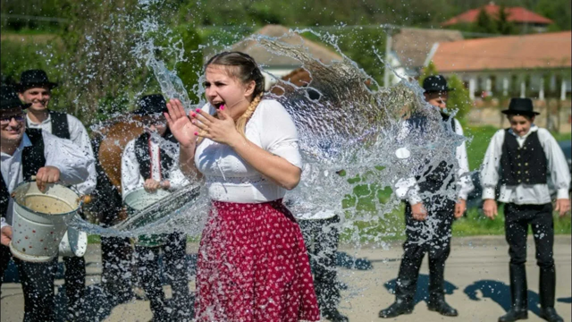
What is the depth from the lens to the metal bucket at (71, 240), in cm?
505.1
